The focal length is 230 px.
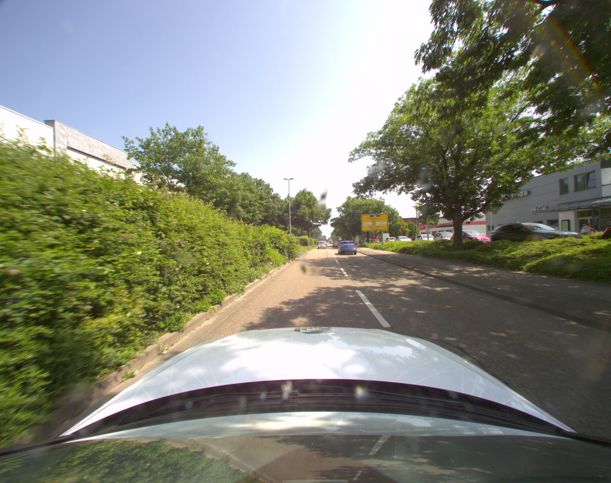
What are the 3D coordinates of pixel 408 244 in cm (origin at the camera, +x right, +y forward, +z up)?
(1000, 2306, -43)

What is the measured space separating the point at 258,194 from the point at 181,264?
1570 inches

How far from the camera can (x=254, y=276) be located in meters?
8.15

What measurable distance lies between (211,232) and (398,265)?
11212 mm

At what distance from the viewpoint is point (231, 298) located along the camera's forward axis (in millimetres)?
5907

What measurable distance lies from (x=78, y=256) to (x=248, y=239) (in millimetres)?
6774

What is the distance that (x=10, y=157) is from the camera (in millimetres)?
2514

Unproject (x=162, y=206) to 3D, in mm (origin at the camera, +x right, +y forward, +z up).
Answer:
(-2517, 3908, 563)

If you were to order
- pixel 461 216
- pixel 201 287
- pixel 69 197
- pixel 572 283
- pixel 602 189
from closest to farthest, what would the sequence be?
pixel 69 197, pixel 201 287, pixel 572 283, pixel 461 216, pixel 602 189

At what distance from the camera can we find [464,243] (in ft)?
53.0

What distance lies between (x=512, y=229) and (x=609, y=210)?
656 inches

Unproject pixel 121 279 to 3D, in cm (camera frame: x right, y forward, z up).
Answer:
(-226, 274, -46)

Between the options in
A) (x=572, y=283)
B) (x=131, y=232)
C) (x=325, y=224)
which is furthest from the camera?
(x=325, y=224)

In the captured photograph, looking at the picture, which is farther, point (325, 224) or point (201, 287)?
point (325, 224)

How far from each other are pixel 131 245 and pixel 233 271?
11.2 ft

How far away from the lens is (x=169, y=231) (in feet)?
12.8

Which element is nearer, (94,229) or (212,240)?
(94,229)

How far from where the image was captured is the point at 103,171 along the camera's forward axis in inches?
142

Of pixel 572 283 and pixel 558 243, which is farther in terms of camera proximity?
pixel 558 243

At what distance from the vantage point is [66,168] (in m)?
3.01

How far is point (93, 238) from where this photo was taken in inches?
101

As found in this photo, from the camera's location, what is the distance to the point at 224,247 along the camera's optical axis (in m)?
6.06

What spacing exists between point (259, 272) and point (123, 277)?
21.3 ft
